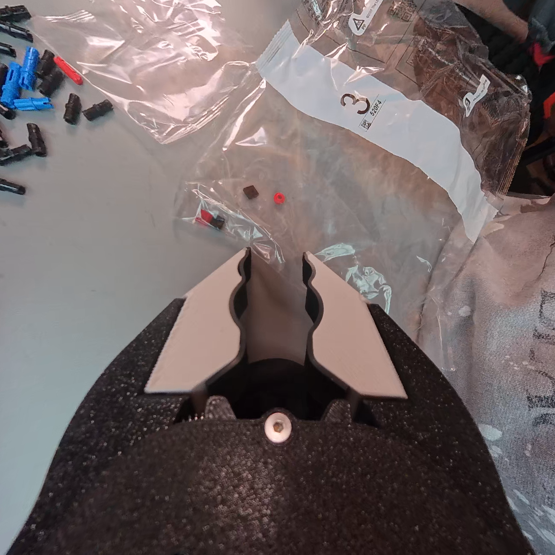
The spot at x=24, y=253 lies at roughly 11.7 cm from the camera.
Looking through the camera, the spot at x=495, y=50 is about 24.8 cm away.
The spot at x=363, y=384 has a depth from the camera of 6.5 cm.
